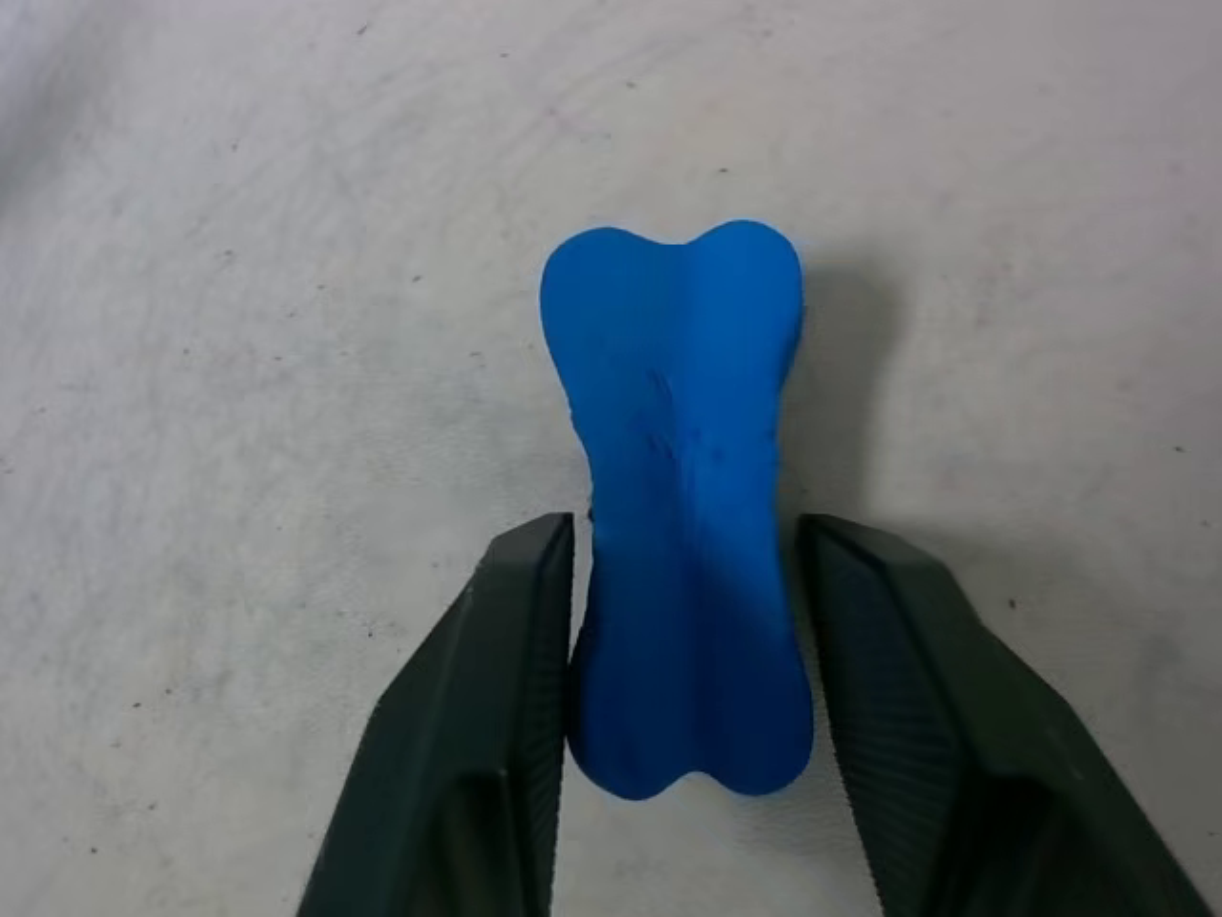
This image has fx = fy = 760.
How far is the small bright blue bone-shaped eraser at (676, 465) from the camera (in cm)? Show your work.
Physical span ≈ 6.8 cm
Edge pixels: (669, 245), (687, 772)
Span in pixels = √((687 - 669)² + (772 - 245)²) = 527 px
Depth = focal length × physical span / span in pixels = 760 × 6.8 / 527 = 9.8 cm
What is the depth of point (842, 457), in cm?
10.3
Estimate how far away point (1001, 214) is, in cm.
10.5
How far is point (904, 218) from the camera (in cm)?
10.9
